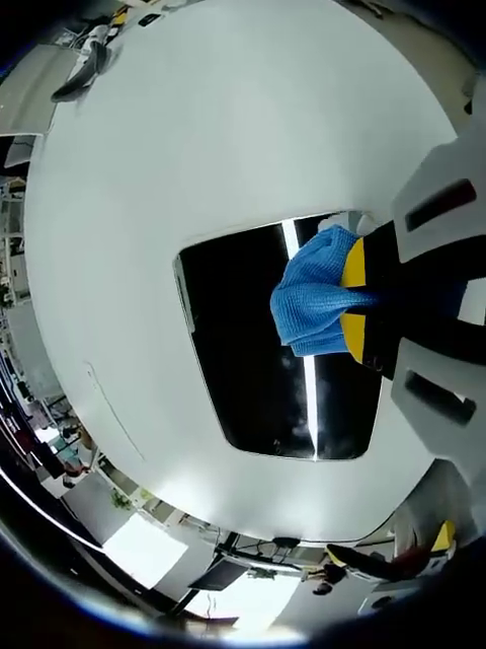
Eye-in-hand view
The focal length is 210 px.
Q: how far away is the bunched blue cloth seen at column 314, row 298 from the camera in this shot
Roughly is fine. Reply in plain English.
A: Around 0.10 m.
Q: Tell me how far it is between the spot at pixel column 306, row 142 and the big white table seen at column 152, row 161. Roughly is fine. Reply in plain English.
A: It comes to 0.15 m.
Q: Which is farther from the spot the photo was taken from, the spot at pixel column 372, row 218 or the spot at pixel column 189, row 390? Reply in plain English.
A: That's the spot at pixel column 189, row 390.
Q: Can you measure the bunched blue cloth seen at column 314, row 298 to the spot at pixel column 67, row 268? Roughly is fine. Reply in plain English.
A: Around 0.42 m, point to point.
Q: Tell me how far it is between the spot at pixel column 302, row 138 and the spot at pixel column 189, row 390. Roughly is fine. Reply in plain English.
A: Just about 0.26 m.
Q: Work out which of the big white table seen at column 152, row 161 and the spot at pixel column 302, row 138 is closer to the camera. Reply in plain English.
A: The spot at pixel column 302, row 138 sits closer.
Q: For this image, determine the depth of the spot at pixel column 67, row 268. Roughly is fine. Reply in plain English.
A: Approximately 0.29 m.
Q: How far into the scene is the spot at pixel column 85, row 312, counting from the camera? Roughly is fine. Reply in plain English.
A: 0.29 m or so.
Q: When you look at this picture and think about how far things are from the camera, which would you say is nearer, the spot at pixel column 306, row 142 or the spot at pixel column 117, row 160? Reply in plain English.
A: Should be the spot at pixel column 306, row 142.
